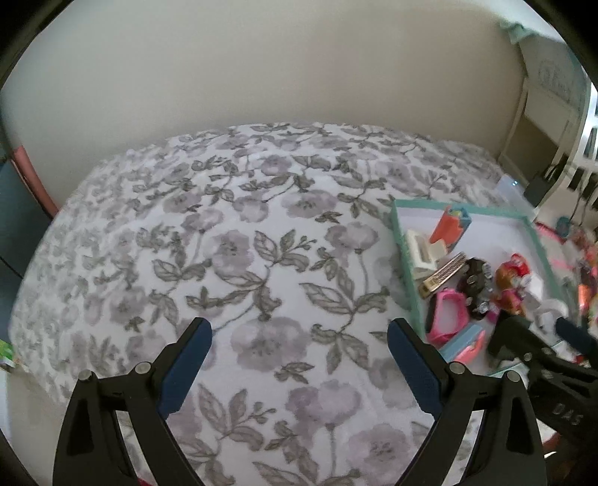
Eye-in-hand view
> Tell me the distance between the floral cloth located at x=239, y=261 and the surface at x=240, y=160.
0.22 metres
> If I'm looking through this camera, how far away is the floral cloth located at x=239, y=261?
0.26 metres
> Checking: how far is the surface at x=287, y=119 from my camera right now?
0.48 metres
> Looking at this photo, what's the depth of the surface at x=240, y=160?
0.38 metres
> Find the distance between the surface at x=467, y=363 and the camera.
0.17 metres
